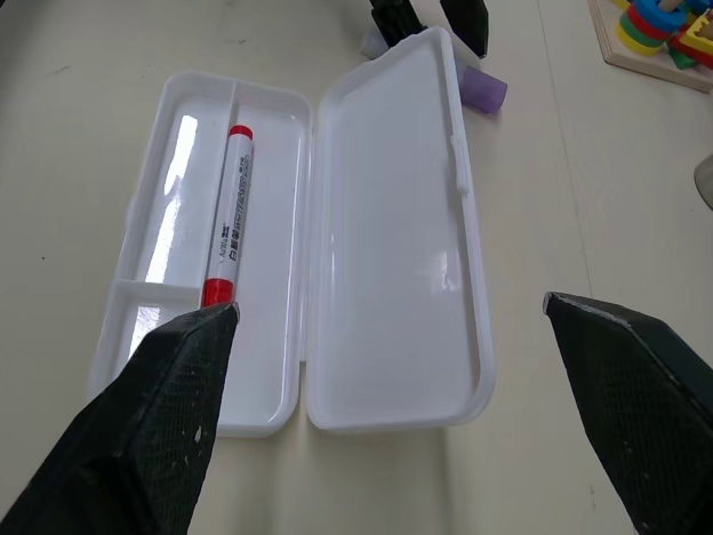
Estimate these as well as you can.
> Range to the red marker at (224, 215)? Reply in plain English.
The depth is 23.1 centimeters.
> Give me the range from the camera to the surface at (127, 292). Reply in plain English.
The surface at (127, 292) sits about 21.1 centimeters away.
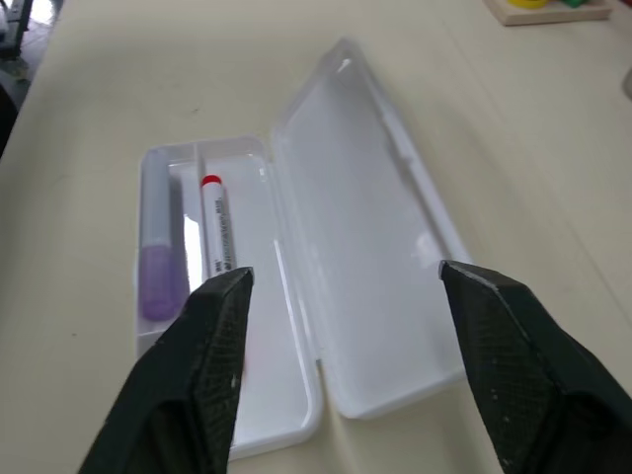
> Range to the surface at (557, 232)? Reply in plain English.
The depth is 26.6 centimeters.
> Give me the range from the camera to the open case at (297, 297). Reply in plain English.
The open case at (297, 297) sits about 22.6 centimeters away.
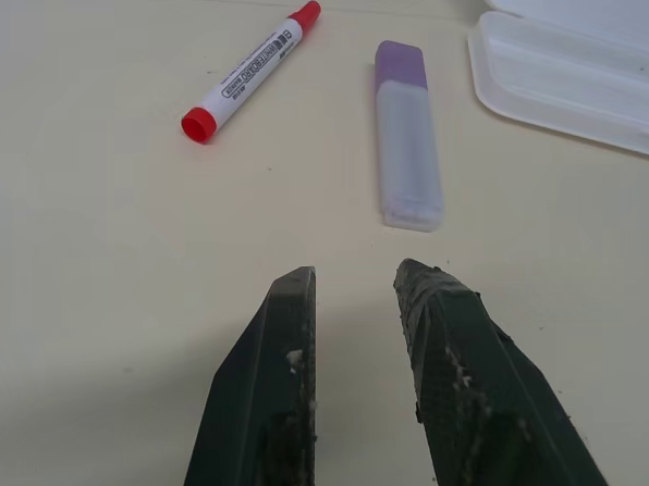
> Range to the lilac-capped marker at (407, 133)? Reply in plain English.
The depth is 20.3 centimeters.
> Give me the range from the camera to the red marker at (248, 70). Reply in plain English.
The red marker at (248, 70) sits about 20.5 centimeters away.
